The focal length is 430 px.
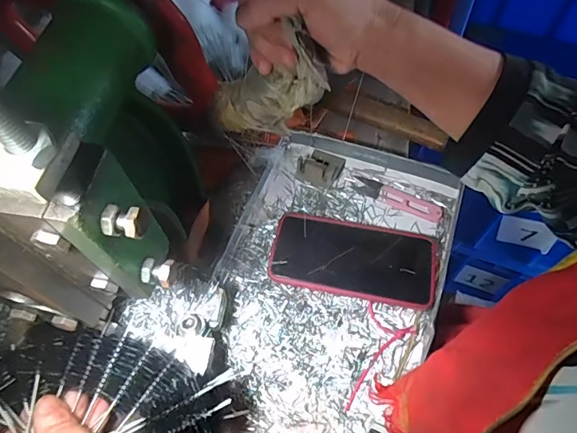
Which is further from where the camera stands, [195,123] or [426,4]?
[426,4]

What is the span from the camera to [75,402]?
0.940 ft

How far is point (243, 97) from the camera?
1.149ft

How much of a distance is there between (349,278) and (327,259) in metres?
0.029

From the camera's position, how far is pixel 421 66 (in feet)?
0.955

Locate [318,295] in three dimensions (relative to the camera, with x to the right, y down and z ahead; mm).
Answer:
(29, 78, 420)

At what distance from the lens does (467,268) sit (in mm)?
1023

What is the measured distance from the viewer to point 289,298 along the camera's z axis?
414mm

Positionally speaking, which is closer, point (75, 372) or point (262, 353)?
point (75, 372)

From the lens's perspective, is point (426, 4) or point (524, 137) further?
point (426, 4)

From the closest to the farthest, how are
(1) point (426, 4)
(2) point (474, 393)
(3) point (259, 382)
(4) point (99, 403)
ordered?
(2) point (474, 393) < (4) point (99, 403) < (3) point (259, 382) < (1) point (426, 4)

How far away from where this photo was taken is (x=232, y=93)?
14.22 inches

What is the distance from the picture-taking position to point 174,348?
33.3cm

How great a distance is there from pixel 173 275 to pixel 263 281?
18.9 centimetres

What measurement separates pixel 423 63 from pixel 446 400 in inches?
8.52

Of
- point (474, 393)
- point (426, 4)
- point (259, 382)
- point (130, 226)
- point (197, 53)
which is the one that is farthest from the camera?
point (426, 4)

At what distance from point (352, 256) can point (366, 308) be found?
2.05 inches

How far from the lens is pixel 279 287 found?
418 mm

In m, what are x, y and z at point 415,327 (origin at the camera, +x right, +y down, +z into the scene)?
(0.120, 0.106, 0.407)

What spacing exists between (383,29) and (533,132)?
0.132m

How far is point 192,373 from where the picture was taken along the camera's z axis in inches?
12.79

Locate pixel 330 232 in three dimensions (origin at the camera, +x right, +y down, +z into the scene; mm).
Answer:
(43, 16, 440)

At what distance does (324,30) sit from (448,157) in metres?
0.170
